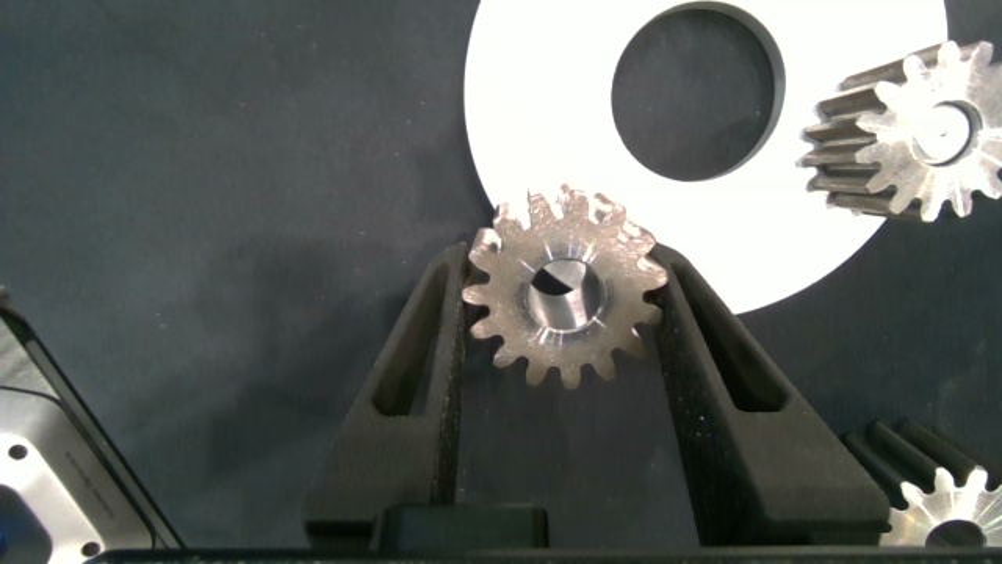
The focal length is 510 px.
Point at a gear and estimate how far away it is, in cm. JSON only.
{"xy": [564, 298], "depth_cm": 10.9}
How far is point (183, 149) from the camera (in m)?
0.167
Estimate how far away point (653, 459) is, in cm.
17.8
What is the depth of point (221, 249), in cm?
17.4
